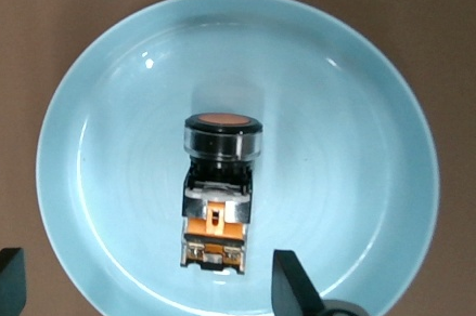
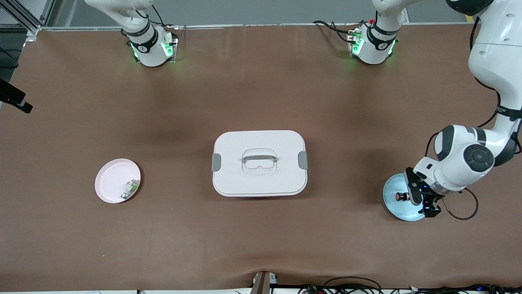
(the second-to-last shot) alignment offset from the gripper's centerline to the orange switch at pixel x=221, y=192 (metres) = right: 0.030, then up: 0.028
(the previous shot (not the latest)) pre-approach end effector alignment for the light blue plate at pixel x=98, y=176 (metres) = left: 0.030, then up: 0.025
